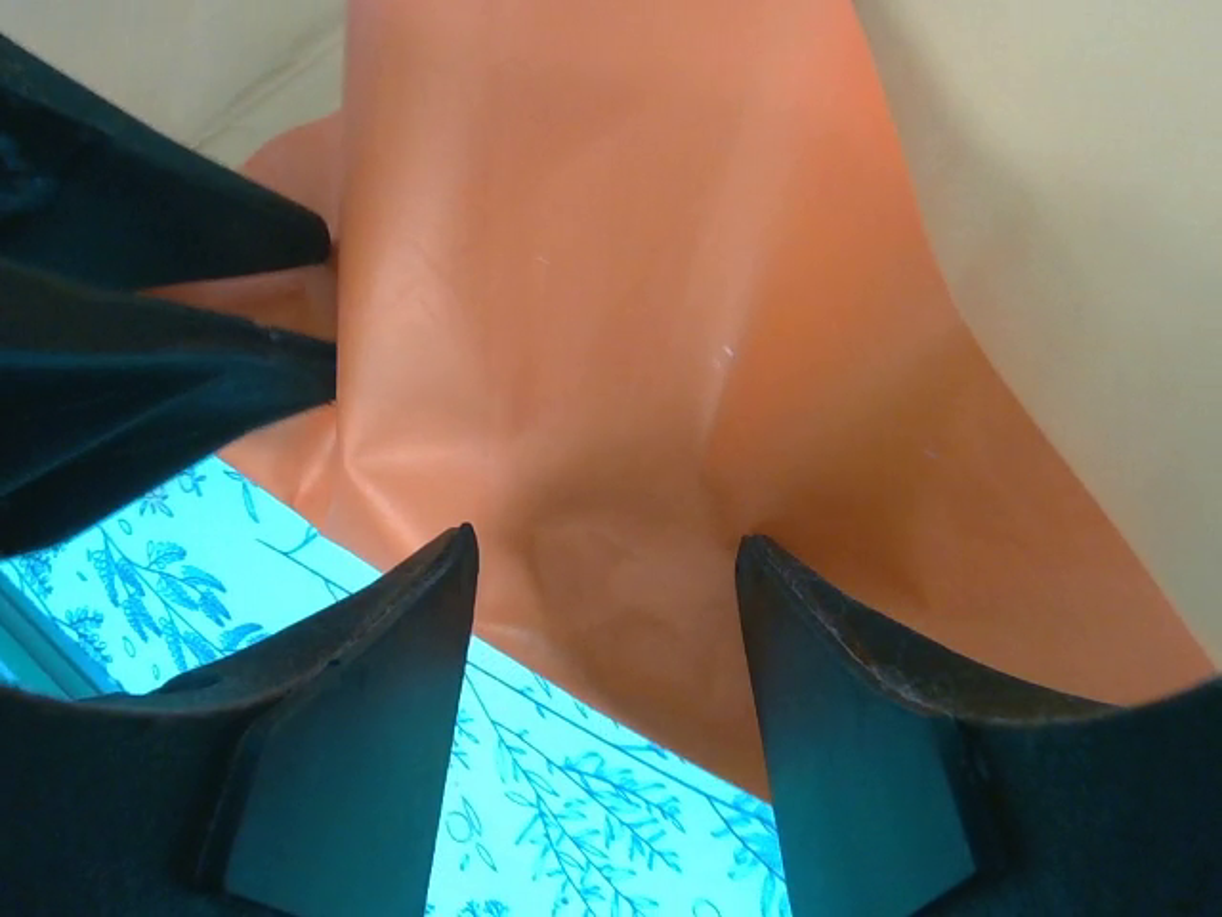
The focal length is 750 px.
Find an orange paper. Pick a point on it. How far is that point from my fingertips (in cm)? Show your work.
Where the fingertips would meet: pixel (606, 552), depth ≈ 14.9 cm
Orange paper: pixel (634, 300), depth ≈ 15.5 cm
Forward = object depth - fingertip depth = 15.5 - 14.9 = 0.6 cm
Right of the fingertips ≈ 0.6 cm
Down from the fingertips ≈ -5.1 cm
Distance = sqrt(forward^2 + right^2 + down^2) = sqrt(0.6^2 + 0.6^2 + (-5.1)^2) = 5.2 cm
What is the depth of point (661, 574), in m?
0.160
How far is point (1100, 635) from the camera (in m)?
0.125
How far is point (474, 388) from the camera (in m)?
0.168
